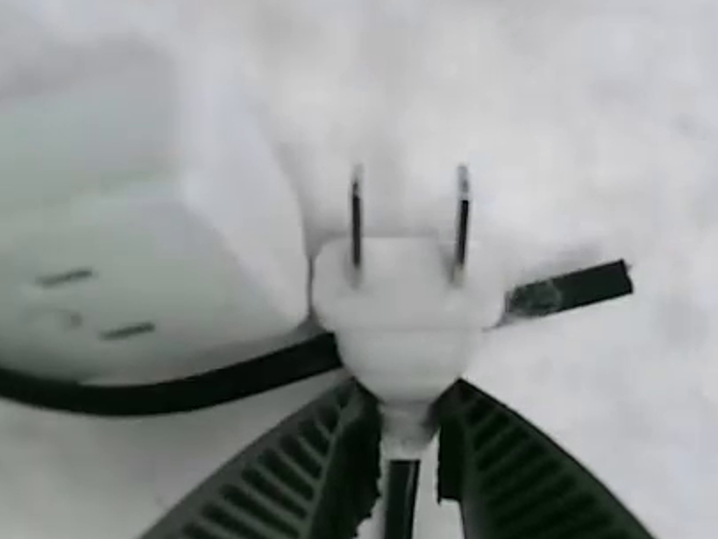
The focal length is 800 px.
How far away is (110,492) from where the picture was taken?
0.145m

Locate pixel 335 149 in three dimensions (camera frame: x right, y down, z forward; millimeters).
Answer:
(-3, -17, 113)

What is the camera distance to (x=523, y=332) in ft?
0.423

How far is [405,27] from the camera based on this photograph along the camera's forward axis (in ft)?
0.339

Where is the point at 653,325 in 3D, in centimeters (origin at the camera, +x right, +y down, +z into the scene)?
(4.9, 0.9, 12.9)

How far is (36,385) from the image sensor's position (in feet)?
0.440

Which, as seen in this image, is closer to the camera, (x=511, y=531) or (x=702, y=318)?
(x=511, y=531)

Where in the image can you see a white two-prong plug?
(401,312)

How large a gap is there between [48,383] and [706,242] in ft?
0.351

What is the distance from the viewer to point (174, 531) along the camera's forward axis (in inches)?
3.87

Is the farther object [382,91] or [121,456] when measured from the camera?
[121,456]

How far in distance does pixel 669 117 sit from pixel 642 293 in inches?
1.18

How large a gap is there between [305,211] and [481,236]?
0.026m

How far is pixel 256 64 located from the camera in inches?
4.17

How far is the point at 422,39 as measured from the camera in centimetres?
10.4

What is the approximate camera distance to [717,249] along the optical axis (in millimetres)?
122

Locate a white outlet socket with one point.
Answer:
(87,256)

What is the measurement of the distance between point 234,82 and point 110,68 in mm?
15

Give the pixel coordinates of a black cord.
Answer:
(398,538)
